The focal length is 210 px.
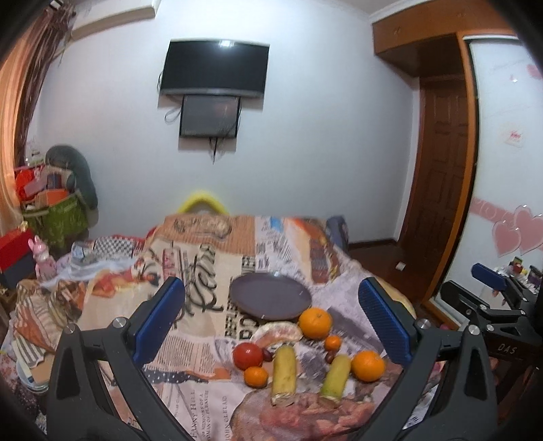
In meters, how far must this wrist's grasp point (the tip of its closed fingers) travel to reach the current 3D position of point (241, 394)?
0.24

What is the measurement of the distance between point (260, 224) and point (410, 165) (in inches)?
79.29

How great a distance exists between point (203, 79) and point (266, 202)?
3.395 ft

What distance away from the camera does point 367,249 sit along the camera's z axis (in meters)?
2.06

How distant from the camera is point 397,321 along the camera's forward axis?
7.1 cm

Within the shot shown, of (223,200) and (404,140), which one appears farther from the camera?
(404,140)

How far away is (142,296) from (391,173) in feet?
7.39

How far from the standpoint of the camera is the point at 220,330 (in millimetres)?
351

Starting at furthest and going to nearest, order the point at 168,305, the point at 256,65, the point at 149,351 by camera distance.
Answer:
the point at 256,65 > the point at 168,305 > the point at 149,351

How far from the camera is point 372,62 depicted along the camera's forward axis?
1419 millimetres

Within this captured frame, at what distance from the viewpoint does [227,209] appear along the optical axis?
1.55 metres

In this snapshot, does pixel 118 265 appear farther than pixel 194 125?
No

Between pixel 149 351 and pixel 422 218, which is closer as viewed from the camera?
pixel 149 351

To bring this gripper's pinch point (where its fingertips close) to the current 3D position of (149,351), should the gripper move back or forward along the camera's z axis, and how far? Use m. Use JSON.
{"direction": "back", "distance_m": 0.066}

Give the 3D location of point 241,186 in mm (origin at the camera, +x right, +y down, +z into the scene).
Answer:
(-225, -240, 1519)

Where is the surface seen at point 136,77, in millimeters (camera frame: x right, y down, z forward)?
(-976, -1017, 997)

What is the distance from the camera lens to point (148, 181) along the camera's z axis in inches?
51.15

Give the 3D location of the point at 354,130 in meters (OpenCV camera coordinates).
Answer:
(0.724, -0.775, 1.618)

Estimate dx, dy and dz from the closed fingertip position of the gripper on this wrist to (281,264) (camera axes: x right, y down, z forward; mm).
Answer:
(28, 105, 492)

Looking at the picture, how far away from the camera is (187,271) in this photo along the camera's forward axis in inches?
20.28

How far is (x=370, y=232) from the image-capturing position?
81.90 inches

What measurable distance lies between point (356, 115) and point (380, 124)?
311 millimetres

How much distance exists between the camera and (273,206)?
1.65 m

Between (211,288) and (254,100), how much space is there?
132.6 cm

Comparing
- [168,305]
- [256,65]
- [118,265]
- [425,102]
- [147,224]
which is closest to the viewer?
[168,305]

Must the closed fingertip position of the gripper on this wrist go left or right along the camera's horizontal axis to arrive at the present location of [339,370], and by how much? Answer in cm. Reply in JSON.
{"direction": "right", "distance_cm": 10.8}

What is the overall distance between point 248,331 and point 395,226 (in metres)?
2.38
